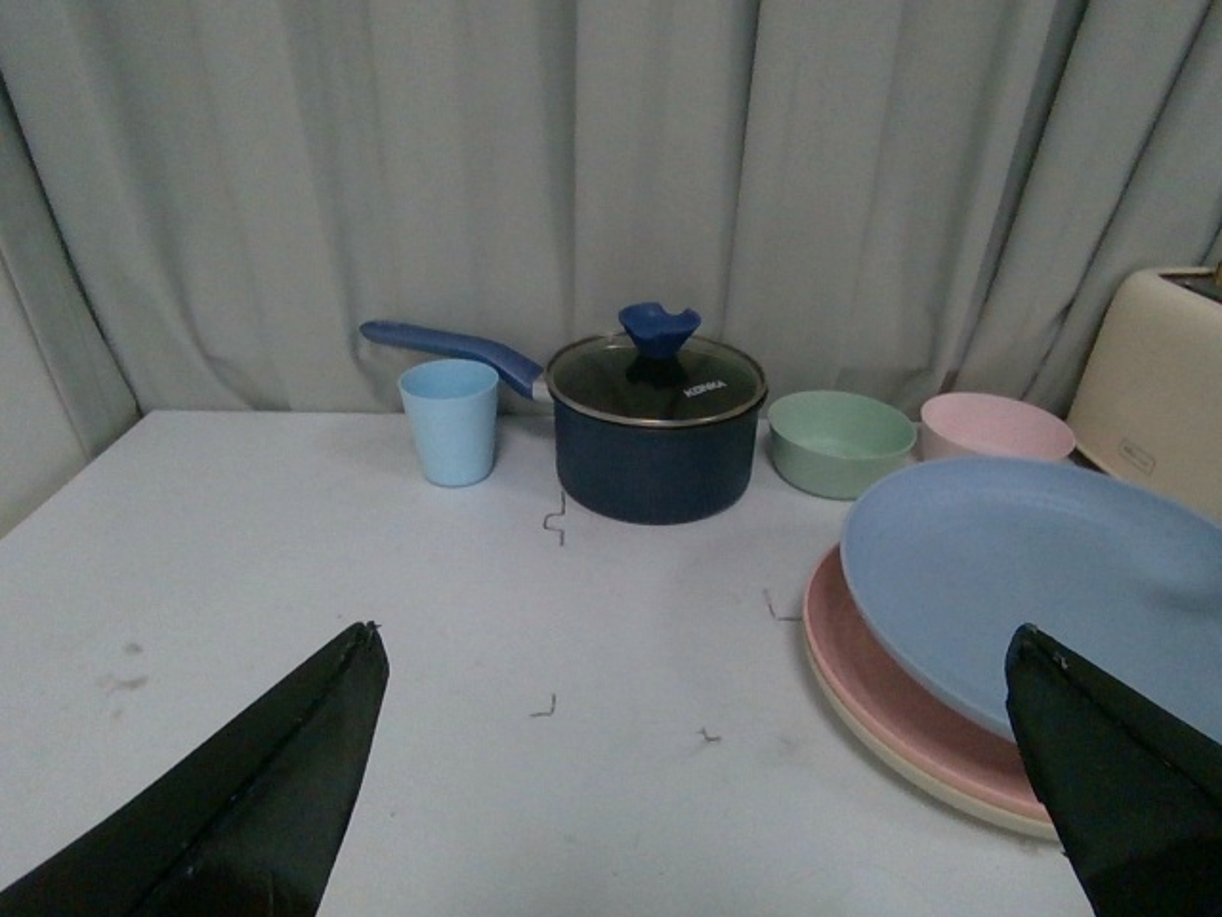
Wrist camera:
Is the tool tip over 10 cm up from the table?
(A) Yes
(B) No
A
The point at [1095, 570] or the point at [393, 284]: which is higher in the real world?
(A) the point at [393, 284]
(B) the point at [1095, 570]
A
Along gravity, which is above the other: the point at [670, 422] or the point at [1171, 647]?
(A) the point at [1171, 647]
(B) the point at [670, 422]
B
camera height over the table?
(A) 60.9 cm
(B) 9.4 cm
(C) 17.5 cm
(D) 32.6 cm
D
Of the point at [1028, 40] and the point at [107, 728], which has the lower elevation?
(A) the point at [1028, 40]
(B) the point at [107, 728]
B
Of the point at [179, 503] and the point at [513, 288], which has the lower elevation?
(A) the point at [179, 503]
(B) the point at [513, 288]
A
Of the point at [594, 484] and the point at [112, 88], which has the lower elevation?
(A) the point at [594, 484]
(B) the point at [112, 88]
A
